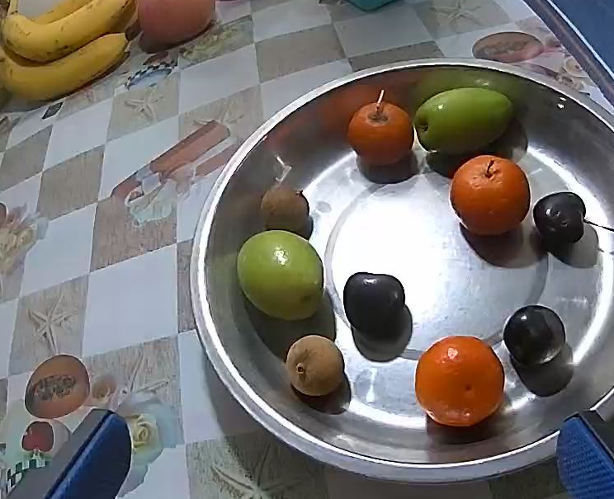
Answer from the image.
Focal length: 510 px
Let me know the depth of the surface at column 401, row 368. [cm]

22.3 centimetres

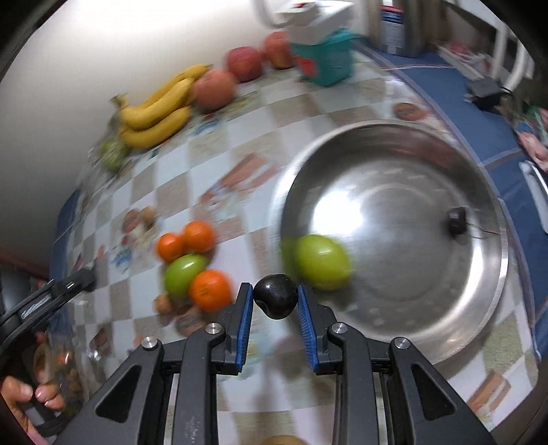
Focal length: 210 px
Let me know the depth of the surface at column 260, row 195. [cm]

22.4 centimetres

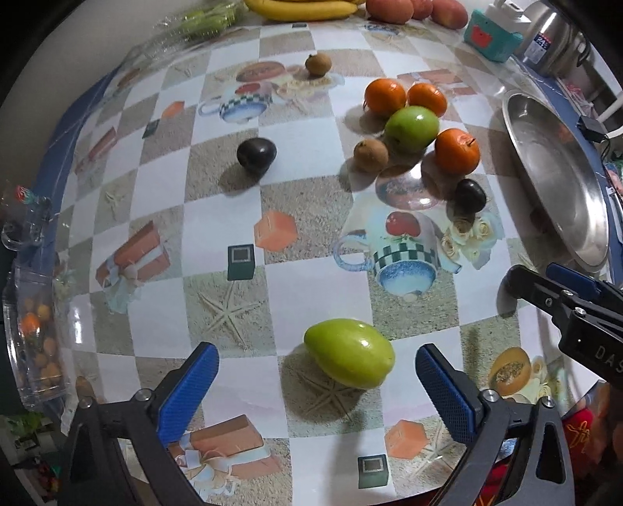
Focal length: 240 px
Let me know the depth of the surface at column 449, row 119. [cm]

17.2 centimetres

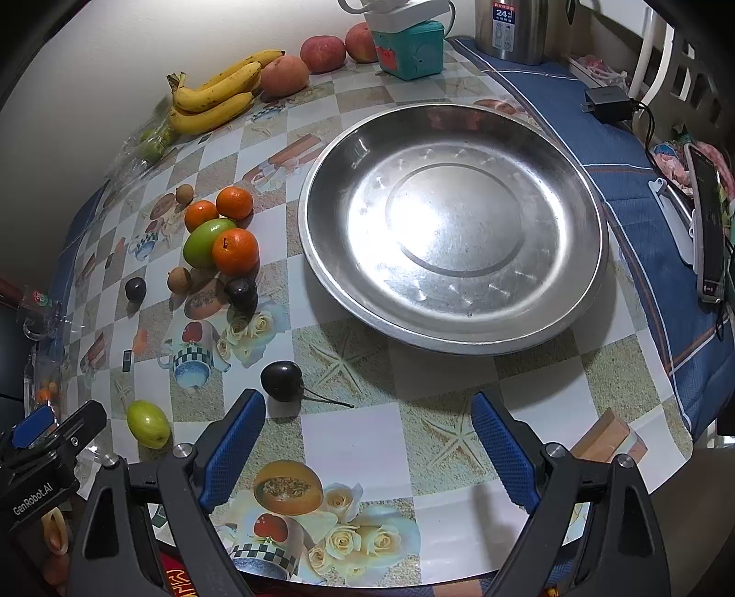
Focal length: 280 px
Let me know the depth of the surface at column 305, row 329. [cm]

19.9 centimetres

